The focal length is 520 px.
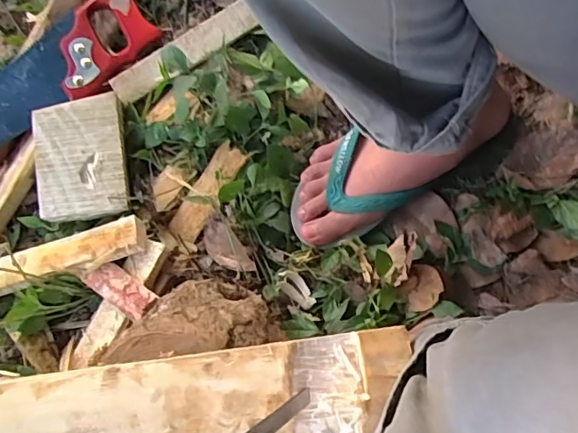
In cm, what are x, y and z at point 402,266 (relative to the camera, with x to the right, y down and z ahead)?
(10.8, 4.8, 49.2)

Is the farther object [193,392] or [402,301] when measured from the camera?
[402,301]

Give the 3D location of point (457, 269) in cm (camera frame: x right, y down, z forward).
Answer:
(17.1, 5.4, 52.4)

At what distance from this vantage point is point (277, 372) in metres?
0.362

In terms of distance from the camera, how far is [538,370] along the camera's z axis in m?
0.173

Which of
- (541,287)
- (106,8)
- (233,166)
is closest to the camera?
(541,287)

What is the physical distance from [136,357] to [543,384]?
0.318 meters

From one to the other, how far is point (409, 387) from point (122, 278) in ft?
1.077

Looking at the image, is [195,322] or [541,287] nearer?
[195,322]

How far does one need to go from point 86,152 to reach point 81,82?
9.7 centimetres

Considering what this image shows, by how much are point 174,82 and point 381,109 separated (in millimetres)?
250

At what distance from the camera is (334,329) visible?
1.621 feet

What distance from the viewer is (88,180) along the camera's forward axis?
56.1 centimetres

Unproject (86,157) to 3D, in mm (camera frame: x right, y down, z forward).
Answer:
(-221, -64, 564)

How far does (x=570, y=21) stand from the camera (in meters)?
0.296

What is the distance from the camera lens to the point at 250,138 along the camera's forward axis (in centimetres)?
58.5

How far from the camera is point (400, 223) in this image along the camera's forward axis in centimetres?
55.3

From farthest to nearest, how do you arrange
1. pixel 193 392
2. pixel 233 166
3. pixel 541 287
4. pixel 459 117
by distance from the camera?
pixel 233 166 → pixel 541 287 → pixel 459 117 → pixel 193 392

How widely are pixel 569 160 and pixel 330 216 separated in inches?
9.50

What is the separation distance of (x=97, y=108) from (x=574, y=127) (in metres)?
0.497

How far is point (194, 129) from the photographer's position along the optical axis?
0.562 meters

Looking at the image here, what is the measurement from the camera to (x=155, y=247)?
21.49 inches

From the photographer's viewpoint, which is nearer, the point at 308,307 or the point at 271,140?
the point at 308,307
